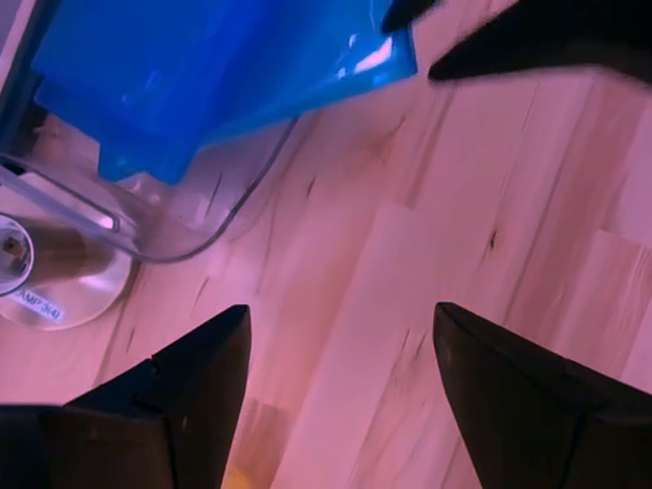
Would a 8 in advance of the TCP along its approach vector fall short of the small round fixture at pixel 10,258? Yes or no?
no
